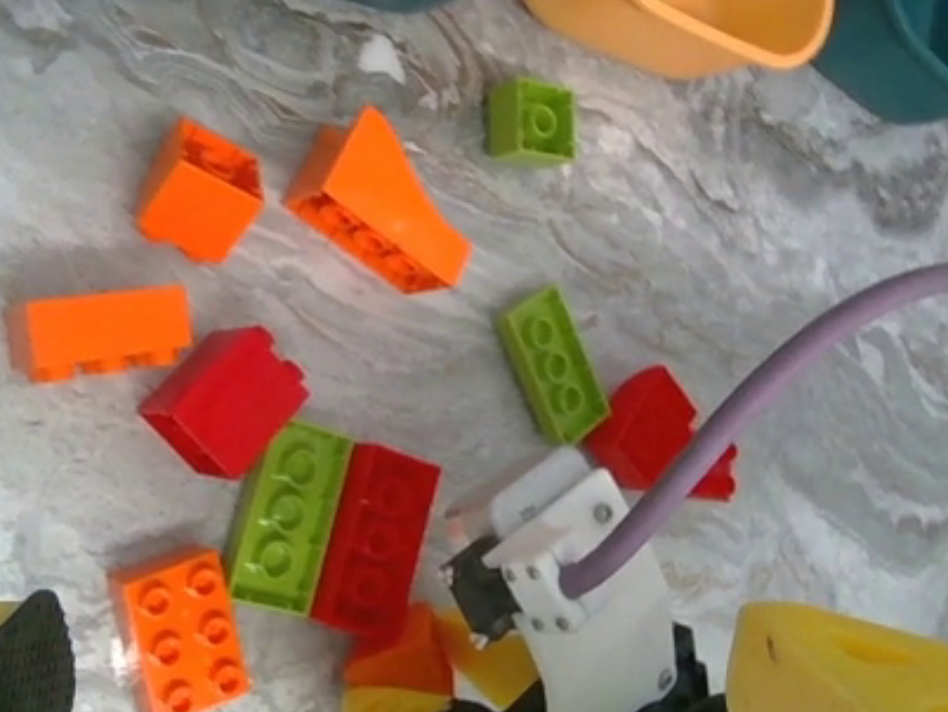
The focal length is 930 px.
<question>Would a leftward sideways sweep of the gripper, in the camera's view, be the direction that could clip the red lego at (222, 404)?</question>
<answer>yes</answer>
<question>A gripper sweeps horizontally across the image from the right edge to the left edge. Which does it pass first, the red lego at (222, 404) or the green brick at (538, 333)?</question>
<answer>the green brick</answer>
